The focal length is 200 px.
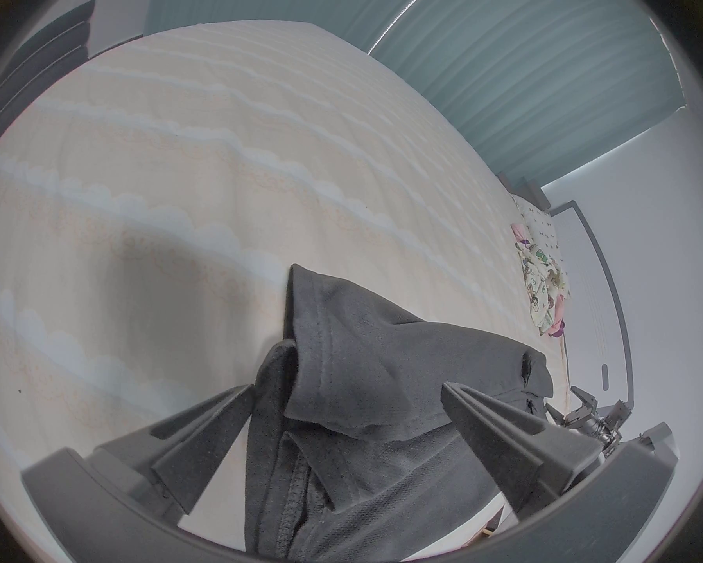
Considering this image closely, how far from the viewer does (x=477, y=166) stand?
0.684 meters

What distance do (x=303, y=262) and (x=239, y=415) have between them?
0.085 meters

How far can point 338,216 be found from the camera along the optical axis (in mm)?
145

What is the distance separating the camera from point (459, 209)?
1.025 ft

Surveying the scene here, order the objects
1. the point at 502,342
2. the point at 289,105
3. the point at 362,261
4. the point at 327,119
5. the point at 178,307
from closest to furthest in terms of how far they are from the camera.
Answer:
1. the point at 178,307
2. the point at 362,261
3. the point at 289,105
4. the point at 327,119
5. the point at 502,342

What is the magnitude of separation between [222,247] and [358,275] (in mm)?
85

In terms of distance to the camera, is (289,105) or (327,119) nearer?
(289,105)

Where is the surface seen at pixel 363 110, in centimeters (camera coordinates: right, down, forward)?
(1.9, -25.7, 25.2)

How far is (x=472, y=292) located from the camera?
0.777ft

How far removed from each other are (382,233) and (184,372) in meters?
0.161

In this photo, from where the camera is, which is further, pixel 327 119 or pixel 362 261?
pixel 327 119

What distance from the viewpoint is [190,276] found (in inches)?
3.11

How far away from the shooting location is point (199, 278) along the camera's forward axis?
0.081 m

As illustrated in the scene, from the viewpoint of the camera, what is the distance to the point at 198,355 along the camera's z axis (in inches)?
2.79

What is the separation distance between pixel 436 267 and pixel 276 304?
163 millimetres

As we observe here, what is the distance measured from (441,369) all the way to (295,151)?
204 millimetres

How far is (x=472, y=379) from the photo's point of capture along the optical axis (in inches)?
6.36

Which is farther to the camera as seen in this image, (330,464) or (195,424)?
(330,464)

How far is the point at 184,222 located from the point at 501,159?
1998 millimetres

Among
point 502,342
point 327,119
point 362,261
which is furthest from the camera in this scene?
point 502,342

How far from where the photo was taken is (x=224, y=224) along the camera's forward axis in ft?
0.315

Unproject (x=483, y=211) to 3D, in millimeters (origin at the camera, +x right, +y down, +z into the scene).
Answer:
(310, -166, 417)

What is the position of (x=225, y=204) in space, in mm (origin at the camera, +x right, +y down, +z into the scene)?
(-71, -44, 99)
